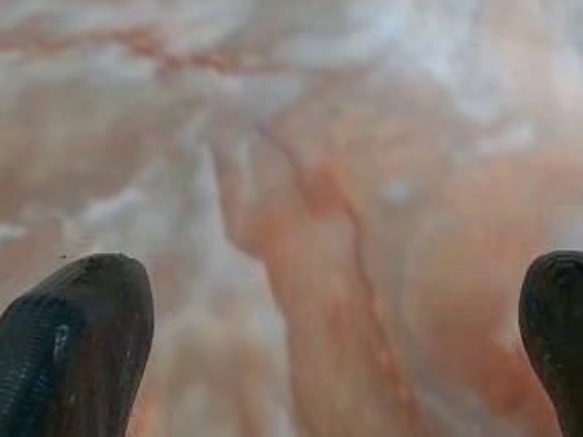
The real-world distance between point [257, 65] and point [105, 98] is approximately 82 mm.
Point [472, 189] is at a depth of 242 mm.
Measured point to point, point [166, 247] and point [207, 326] are 44 mm apart.
Point [257, 65] has a depth from the camera of 313 mm.
The distance between the lens and point [105, 98] is 337 mm.
